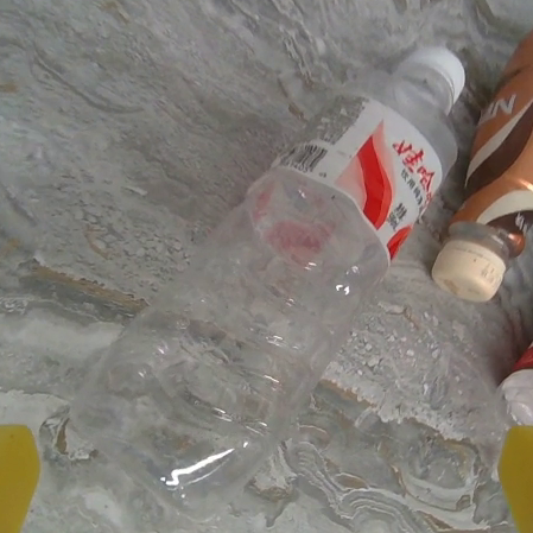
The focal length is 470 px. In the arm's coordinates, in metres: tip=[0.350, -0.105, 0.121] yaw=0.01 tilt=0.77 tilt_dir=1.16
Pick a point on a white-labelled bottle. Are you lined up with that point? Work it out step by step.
White-labelled bottle: at (203, 384)
Where the gripper would land if lowered straight down: (210, 434)
Gap right in the picture ≈ -0.002 m
Gap up in the picture ≈ 0.014 m
Picture right, in the arm's axes = (cos(yaw), sin(yaw)) = (cos(0.01), sin(0.01)) = (1.000, 0.010)
Picture up, in the arm's axes = (-sin(yaw), cos(yaw)) = (-0.010, 1.000)
Move = gap right × picture right + gap up × picture up = -0.002 × (1.000, 0.010) + 0.014 × (-0.010, 1.000) = (-0.002, 0.014) m
New position = tip + move = (0.350, -0.105) + (-0.002, 0.014) = (0.348, -0.091) m
Length of the move = √((-0.002)² + 0.014²) = 0.014 m
Lined up (within 0.02 m)? 0.014 < 0.02, so yes
